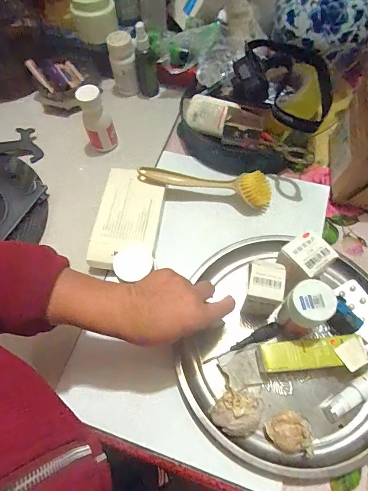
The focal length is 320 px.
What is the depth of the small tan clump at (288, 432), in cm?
37.1
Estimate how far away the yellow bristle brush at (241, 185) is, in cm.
53.2
